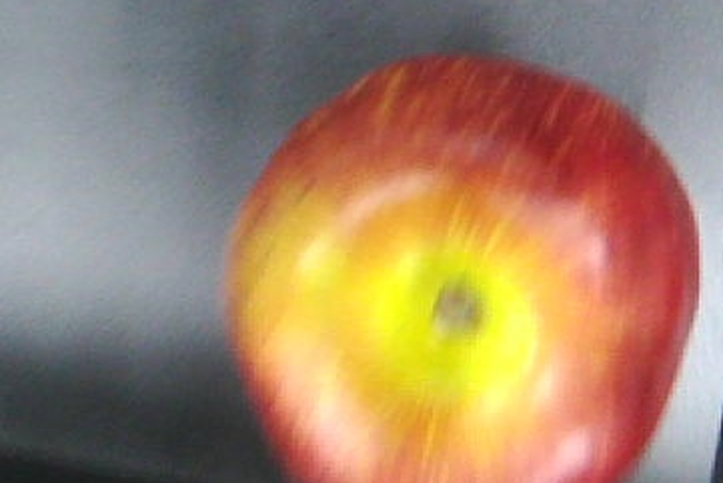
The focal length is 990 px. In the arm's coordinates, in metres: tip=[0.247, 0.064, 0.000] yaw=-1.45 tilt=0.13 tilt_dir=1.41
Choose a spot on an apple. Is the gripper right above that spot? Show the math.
Apple: pixel (463, 303)
Spot straight below the gripper: (370, 385)
Gap right in the image ~ 0.013 m
Gap up in the image ~ 0.013 m
Image right, in the arm's axes = (cos(yaw), sin(yaw)) = (cos(-1.45), sin(-1.45)) = (0.121, -0.993)
Image up, in the arm's axes = (-sin(yaw), cos(yaw)) = (0.993, 0.121)
Move = gap right * image right + gap up * image up = 0.013 * (0.121, -0.993) + 0.013 * (0.993, 0.121) = (0.014, -0.011) m
Target = tip + move = (0.247, 0.064) + (0.014, -0.011) = (0.261, 0.053) m
Distance to move = sqrt(0.014**2 + (-0.011)**2) = 0.018 m
Lined up (within 0.02 m)? 0.018 < 0.02, so yes
